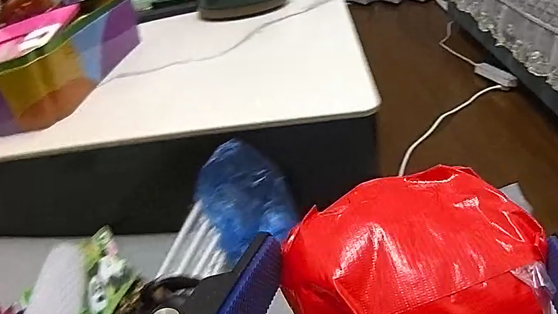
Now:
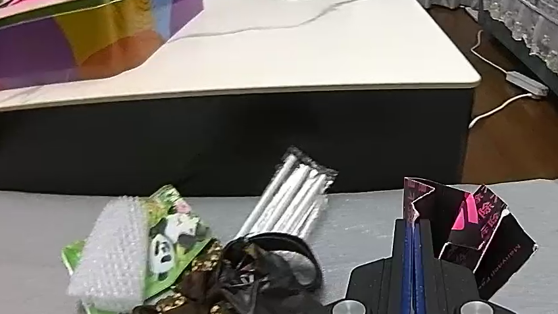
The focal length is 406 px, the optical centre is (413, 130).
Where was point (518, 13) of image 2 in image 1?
[483, 3]
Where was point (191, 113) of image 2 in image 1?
[111, 161]
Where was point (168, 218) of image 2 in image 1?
[101, 260]
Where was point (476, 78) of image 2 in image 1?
[376, 103]
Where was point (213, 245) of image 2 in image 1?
[137, 285]
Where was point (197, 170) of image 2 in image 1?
[130, 210]
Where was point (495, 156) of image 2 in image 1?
[459, 153]
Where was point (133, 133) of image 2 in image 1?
[68, 182]
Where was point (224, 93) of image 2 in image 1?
[134, 141]
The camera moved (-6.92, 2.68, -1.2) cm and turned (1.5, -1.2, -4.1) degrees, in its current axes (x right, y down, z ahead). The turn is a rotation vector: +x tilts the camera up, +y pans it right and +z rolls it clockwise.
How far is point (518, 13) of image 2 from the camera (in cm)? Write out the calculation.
Match in image 1: (483, 3)
Lens distortion: too large to triangulate
Depth ≈ 134.0 cm
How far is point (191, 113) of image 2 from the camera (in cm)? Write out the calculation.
Match in image 1: (111, 161)
Lens distortion: too large to triangulate
Depth ≈ 27.3 cm
